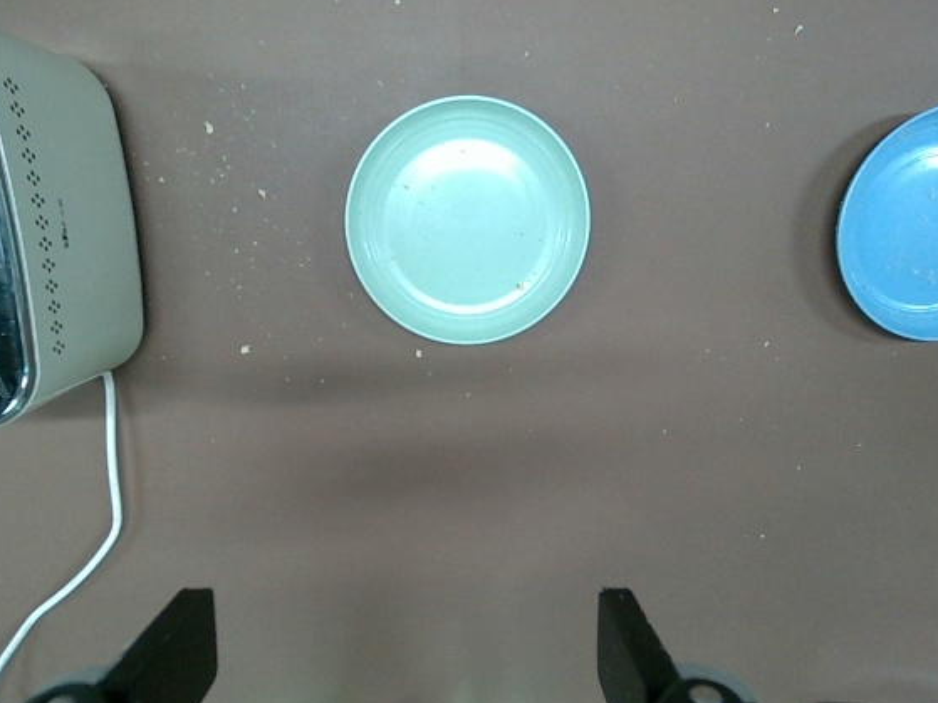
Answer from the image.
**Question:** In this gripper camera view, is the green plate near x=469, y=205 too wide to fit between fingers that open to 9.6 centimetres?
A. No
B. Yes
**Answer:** B

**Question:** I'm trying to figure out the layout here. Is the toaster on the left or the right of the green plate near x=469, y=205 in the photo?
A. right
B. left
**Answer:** B

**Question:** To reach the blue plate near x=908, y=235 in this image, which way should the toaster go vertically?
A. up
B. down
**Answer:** B

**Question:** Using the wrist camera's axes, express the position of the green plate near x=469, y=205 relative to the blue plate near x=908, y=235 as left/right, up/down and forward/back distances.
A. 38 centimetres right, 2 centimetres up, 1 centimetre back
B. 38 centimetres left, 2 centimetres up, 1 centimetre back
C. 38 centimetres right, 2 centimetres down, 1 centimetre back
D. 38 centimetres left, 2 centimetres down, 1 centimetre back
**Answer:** B

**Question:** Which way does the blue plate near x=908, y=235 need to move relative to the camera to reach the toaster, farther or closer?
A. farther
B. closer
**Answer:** B

